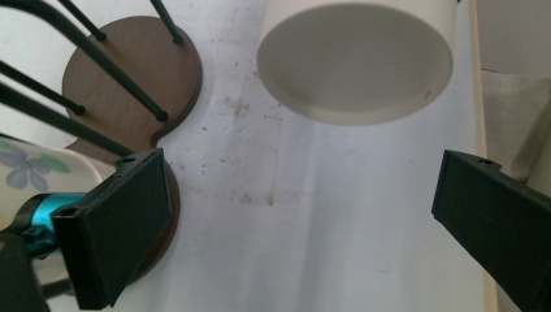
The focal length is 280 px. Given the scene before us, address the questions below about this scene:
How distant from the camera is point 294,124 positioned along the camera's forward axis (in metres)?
0.21

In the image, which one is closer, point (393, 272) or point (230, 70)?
point (393, 272)

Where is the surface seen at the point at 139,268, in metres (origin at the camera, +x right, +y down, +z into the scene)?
(-0.087, 0.072, 0.179)

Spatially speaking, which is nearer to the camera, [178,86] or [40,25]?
[178,86]

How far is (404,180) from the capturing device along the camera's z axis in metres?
0.20

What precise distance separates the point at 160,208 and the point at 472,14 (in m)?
0.27

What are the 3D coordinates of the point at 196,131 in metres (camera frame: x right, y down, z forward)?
(-0.059, -0.018, 0.212)

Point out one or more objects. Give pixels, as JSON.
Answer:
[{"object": "plain white cup", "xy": [354, 61]}]

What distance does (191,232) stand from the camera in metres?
0.19

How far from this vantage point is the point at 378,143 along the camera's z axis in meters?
0.20

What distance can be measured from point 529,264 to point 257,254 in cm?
14.7

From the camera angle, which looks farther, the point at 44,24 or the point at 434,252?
the point at 44,24

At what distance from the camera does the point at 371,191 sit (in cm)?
19.4

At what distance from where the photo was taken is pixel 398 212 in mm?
190

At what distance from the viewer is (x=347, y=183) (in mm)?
196

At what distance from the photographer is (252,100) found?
21.6cm

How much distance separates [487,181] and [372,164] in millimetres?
124

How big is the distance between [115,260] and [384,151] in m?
0.18
